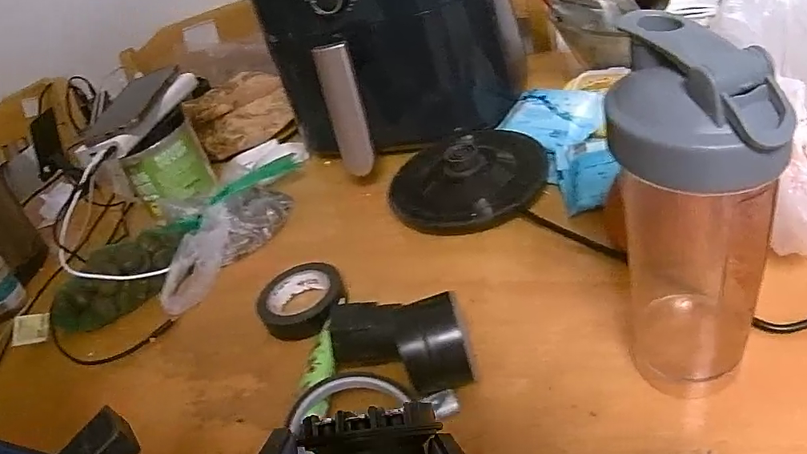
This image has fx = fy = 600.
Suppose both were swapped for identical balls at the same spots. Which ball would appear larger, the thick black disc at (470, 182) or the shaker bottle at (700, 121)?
the shaker bottle

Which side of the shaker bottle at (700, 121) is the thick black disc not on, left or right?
right

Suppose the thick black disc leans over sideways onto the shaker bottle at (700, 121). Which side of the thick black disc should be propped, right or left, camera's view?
right

